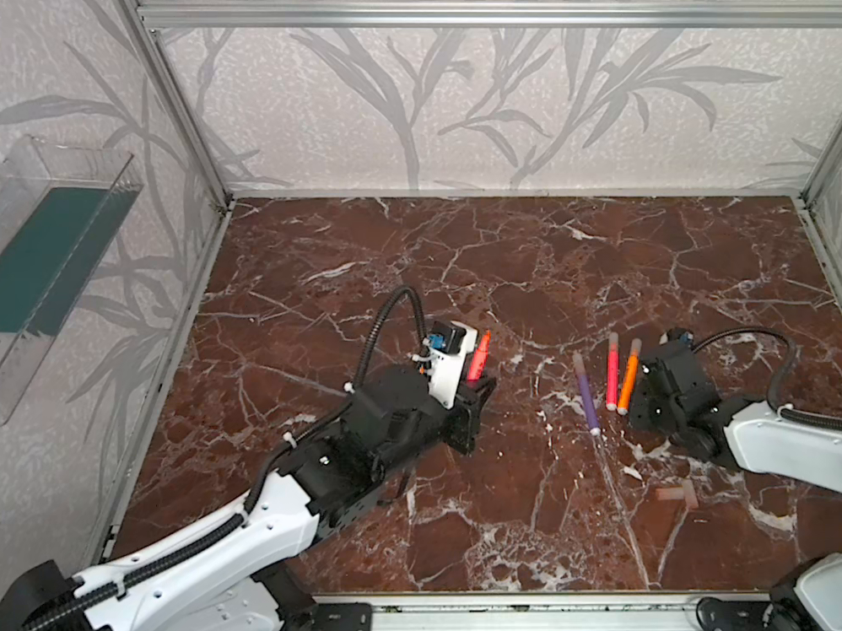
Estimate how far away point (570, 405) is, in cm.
95.3
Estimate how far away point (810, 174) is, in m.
1.242
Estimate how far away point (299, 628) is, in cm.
65.3
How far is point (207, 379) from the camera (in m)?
0.985
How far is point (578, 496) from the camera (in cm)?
86.5
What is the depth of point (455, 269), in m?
1.126
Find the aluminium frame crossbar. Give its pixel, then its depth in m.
(436, 14), 0.975 m
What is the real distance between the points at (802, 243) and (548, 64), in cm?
58.3
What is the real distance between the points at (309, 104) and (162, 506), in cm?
68.2
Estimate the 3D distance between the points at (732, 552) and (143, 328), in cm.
95.1
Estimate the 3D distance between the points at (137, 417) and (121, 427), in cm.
3.7
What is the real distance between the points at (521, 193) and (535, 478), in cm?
58.3
